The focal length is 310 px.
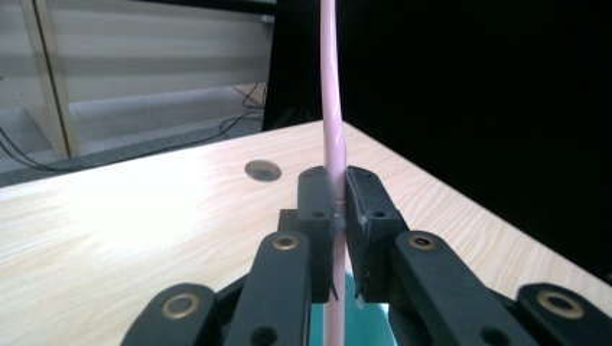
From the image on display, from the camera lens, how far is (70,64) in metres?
1.087

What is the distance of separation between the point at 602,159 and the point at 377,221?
0.844 m

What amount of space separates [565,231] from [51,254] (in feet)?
3.125

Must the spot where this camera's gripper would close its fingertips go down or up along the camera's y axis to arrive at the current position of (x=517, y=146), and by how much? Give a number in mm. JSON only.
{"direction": "up", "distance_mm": 74}

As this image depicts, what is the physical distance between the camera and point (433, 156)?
93.7cm

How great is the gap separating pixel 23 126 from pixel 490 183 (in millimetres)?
1571

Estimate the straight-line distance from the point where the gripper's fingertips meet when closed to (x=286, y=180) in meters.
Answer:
0.301

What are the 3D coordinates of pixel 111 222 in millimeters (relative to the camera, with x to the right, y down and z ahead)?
(-182, 46, 292)

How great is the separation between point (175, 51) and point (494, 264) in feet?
4.498

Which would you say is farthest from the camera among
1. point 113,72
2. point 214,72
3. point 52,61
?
point 214,72

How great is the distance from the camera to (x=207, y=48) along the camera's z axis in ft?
4.610

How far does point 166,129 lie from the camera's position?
1577 millimetres

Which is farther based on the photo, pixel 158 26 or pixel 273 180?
pixel 158 26

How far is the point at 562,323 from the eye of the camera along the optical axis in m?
0.050

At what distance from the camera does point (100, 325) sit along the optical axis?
0.719 feet

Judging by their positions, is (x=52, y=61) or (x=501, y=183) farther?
(x=52, y=61)

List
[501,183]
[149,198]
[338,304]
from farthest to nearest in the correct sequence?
[501,183] → [149,198] → [338,304]

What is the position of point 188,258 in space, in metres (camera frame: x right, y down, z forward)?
(-0.106, 0.077, 0.280)

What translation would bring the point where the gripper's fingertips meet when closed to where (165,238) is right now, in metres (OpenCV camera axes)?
(-0.142, 0.054, 0.179)

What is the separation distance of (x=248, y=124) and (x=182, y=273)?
1.639 meters

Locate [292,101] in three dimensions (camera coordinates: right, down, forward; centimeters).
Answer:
(-6.3, -32.3, 141.1)

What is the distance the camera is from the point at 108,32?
1111 mm

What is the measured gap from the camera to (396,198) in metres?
0.437

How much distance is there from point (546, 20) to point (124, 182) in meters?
0.866

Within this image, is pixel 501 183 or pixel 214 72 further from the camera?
pixel 214 72

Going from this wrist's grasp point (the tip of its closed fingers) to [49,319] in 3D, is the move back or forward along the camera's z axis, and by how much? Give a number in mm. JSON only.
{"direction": "forward", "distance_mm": 101}

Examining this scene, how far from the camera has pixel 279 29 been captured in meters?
1.288
